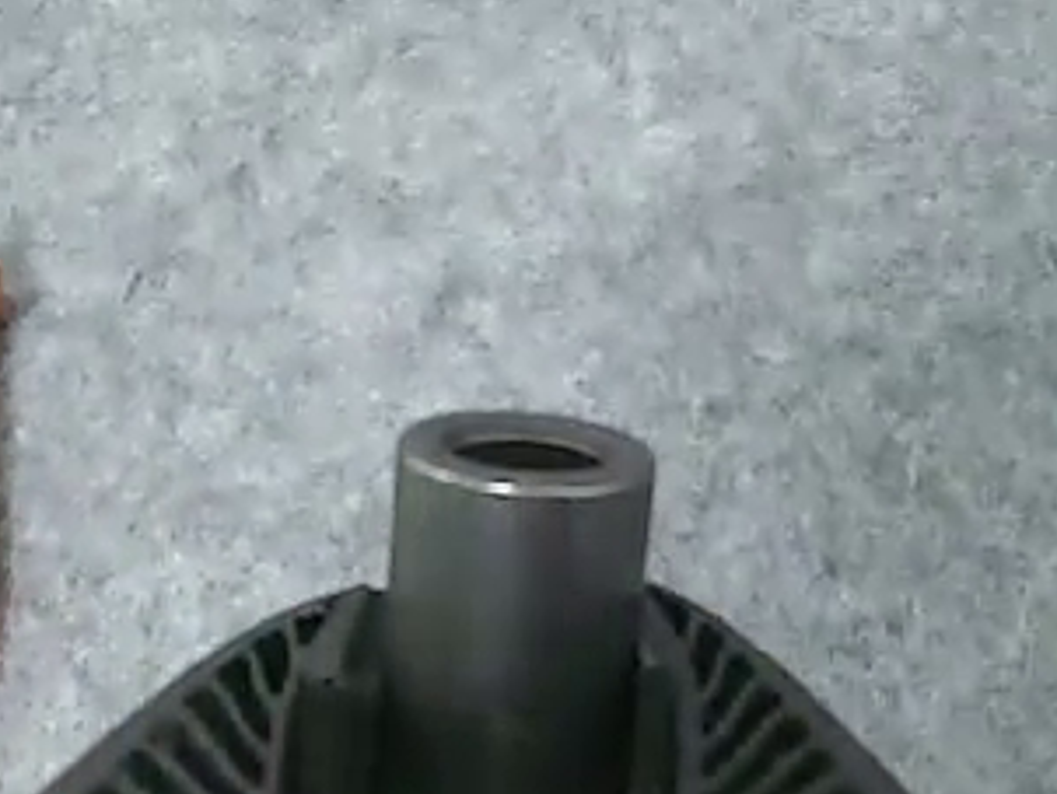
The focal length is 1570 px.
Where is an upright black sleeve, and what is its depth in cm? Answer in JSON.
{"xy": [516, 578], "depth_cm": 11.6}
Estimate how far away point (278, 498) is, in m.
0.269
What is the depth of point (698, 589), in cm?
25.0
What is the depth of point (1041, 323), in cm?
25.8
